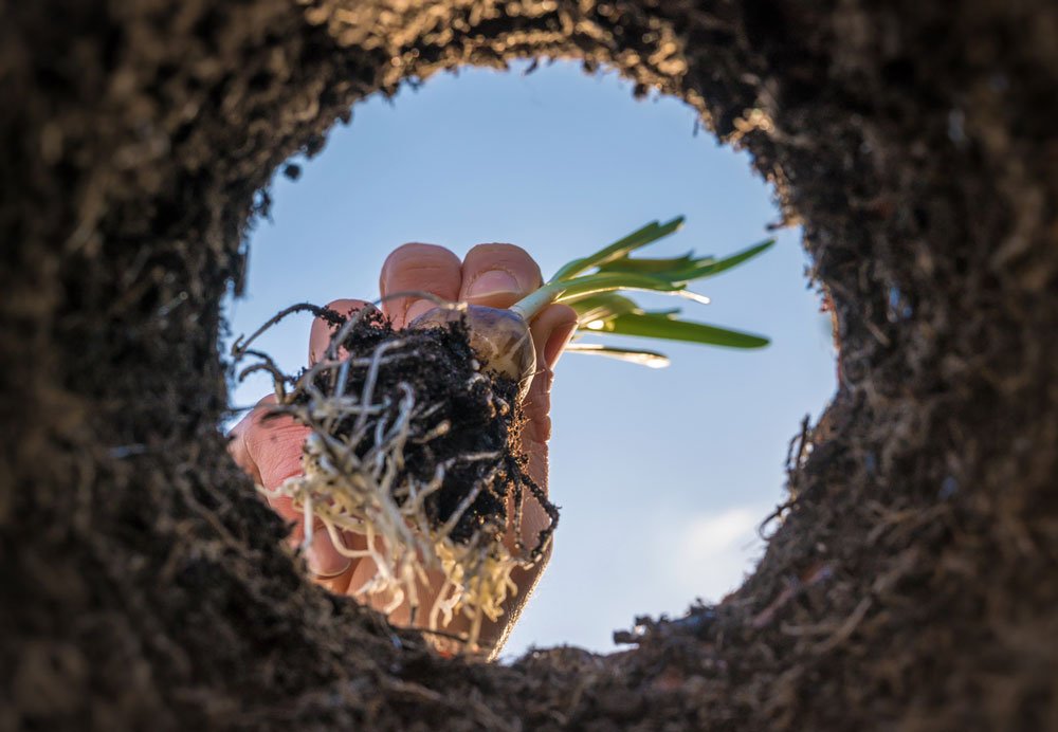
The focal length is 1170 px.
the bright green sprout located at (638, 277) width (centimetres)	4
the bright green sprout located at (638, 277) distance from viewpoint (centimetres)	37
